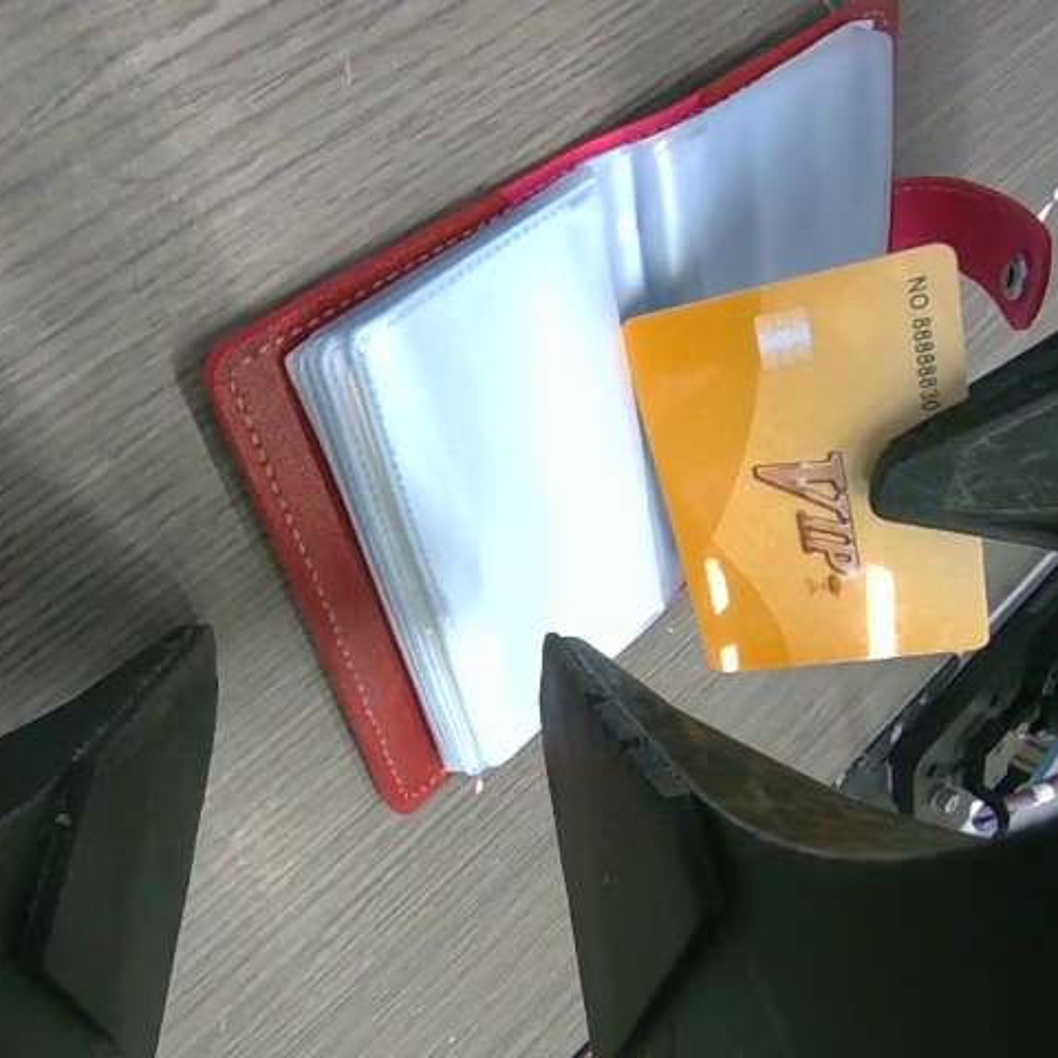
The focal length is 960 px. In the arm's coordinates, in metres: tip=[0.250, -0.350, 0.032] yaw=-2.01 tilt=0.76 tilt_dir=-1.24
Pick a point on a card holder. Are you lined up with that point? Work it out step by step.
Card holder: at (653, 265)
Where the gripper would land if it went straight down: (330, 620)
Gap right in the image ~ 0.065 m
Gap up in the image ~ 0.055 m
Image right, in the arm's axes = (cos(yaw), sin(yaw)) = (cos(-2.01), sin(-2.01)) = (-0.425, -0.905)
Image up, in the arm's axes = (-sin(yaw), cos(yaw)) = (0.905, -0.425)
Move = gap right * image right + gap up * image up = 0.065 * (-0.425, -0.905) + 0.055 * (0.905, -0.425) = (0.022, -0.082) m
Target = tip + move = (0.250, -0.350) + (0.022, -0.082) = (0.272, -0.432) m
Distance to move = sqrt(0.022**2 + (-0.082)**2) = 0.085 m
Lined up (within 0.02 m)? 0.085 >= 0.02, so no
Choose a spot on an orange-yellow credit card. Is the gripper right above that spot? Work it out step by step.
Orange-yellow credit card: at (796, 369)
Where the gripper would land if it went straight down: (330, 620)
Gap right in the image ~ 0.081 m
Gap up in the image ~ 0.038 m
Image right, in the arm's axes = (cos(yaw), sin(yaw)) = (cos(-2.01), sin(-2.01)) = (-0.425, -0.905)
Image up, in the arm's axes = (-sin(yaw), cos(yaw)) = (0.905, -0.425)
Move = gap right * image right + gap up * image up = 0.081 * (-0.425, -0.905) + 0.038 * (0.905, -0.425) = (0.000, -0.089) m
Target = tip + move = (0.250, -0.350) + (0.000, -0.089) = (0.250, -0.439) m
Distance to move = sqrt(0.000**2 + (-0.089)**2) = 0.089 m
Lined up (within 0.02 m)? 0.089 >= 0.02, so no
